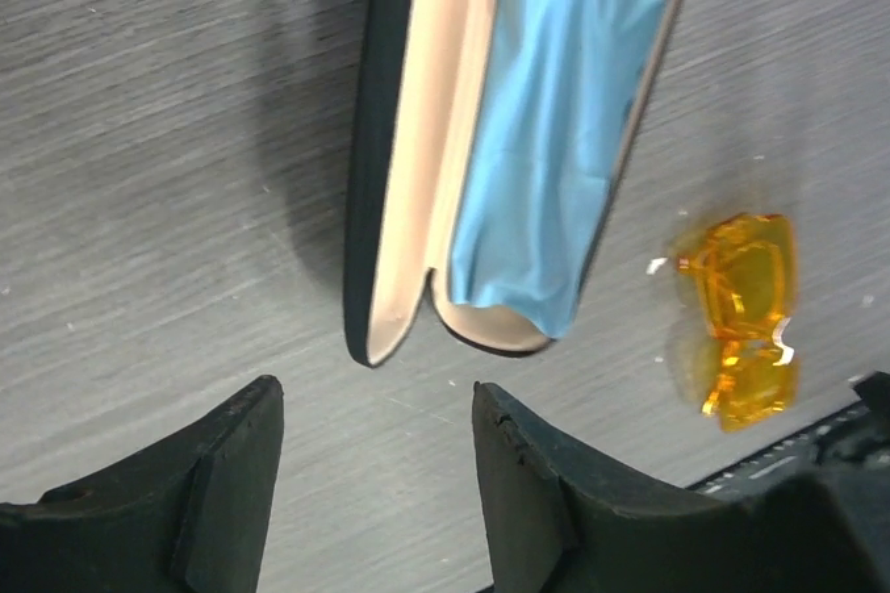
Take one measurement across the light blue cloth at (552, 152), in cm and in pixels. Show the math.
Physical span ≈ 4.8 cm
Opposite edges: (476, 130), (611, 170)
Span in pixels = √((611 - 476)² + (170 - 130)²) = 141 px
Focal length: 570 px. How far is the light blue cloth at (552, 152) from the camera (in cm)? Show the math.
Distance = focal length × physical span / span in pixels = 570 × 4.8 / 141 = 19.4 cm
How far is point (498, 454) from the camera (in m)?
0.112
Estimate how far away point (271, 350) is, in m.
0.231
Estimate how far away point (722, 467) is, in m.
0.392
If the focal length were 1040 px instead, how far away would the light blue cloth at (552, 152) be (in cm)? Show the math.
Distance = focal length × physical span / span in pixels = 1040 × 4.8 / 141 = 35.4 cm
